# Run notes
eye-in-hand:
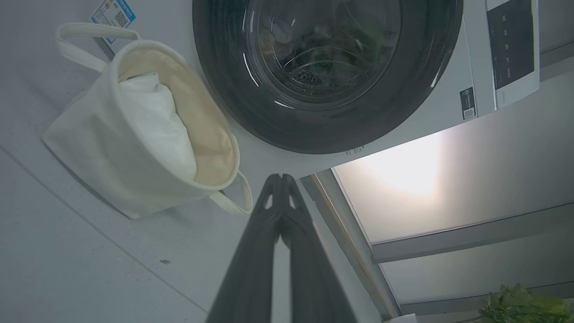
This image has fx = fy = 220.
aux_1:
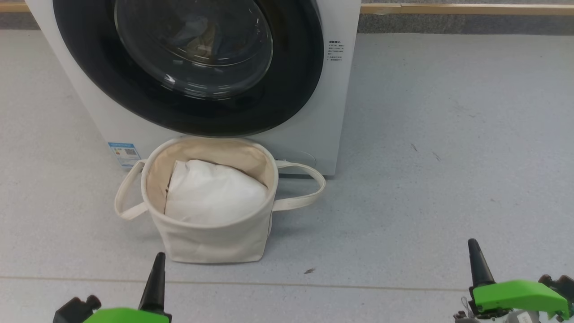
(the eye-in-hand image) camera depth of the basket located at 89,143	13.9 inches
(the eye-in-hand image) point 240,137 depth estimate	23.5 inches
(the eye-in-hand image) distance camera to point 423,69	15.9 inches
